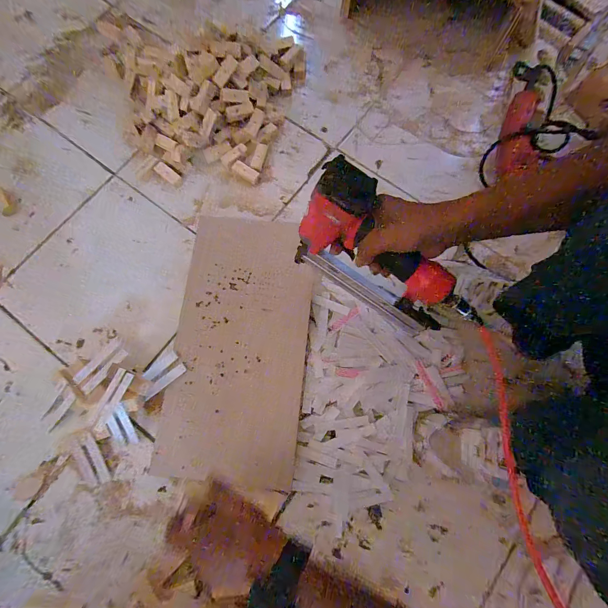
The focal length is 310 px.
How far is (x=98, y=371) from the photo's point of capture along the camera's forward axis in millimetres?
483

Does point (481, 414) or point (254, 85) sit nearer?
point (481, 414)

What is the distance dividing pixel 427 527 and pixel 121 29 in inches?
42.68

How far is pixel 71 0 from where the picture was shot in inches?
26.25

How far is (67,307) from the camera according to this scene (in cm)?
53.0

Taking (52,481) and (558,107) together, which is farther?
(558,107)

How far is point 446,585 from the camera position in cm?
43.8

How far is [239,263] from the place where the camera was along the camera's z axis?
1.739 feet

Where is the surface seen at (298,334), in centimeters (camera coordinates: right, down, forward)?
(-0.9, 5.0, 50.6)

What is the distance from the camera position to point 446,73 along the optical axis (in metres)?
0.658

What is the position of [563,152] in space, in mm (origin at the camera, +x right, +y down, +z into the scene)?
(448, -262, 537)

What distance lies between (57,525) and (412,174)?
82.5cm

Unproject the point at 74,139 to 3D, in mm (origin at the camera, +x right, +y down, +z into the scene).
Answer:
(-440, -315, 594)

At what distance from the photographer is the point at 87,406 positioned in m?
0.458

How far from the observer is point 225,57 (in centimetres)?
54.9

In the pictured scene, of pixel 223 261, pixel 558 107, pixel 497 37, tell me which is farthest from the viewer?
pixel 497 37

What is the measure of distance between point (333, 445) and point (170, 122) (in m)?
0.634

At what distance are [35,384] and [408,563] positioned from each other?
632 mm

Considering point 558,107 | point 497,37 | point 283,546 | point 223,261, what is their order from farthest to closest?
point 497,37 > point 558,107 > point 223,261 > point 283,546

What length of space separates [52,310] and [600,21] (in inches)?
48.09

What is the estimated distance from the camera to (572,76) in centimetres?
67.6

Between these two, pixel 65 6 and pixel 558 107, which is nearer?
pixel 558 107

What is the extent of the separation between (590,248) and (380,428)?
13.93 inches
